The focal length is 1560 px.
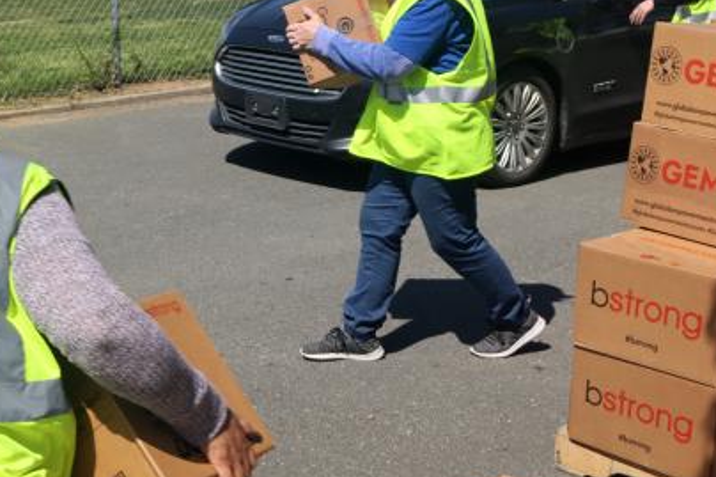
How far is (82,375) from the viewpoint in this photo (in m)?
2.53

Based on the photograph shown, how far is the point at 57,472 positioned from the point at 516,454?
122 inches

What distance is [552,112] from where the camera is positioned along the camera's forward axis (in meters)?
9.70

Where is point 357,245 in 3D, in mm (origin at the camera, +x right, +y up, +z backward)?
(-7, -36, -7859)

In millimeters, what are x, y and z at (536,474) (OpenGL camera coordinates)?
(575, -767, -5140)

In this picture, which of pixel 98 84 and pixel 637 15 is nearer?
pixel 637 15

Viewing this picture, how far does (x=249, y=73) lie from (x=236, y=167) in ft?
1.99

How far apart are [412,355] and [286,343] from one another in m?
0.51

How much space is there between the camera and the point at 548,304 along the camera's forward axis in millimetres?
7058

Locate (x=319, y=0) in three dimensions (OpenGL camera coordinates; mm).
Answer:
(-150, 915, -6076)

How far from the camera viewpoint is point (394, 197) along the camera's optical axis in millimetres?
6061

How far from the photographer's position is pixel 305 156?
33.3ft

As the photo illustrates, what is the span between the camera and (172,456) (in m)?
2.61

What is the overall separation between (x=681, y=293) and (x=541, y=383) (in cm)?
142

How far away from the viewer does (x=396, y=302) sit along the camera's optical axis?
7.07 metres

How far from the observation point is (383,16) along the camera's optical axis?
6172 millimetres

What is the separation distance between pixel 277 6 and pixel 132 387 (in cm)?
749

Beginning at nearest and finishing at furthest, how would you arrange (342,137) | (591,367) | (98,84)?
(591,367)
(342,137)
(98,84)

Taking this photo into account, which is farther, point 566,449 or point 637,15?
point 637,15

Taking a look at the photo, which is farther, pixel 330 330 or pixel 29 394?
pixel 330 330

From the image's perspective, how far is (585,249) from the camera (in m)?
4.99

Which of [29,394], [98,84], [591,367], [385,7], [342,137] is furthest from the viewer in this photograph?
[98,84]

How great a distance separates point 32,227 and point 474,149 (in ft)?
12.3
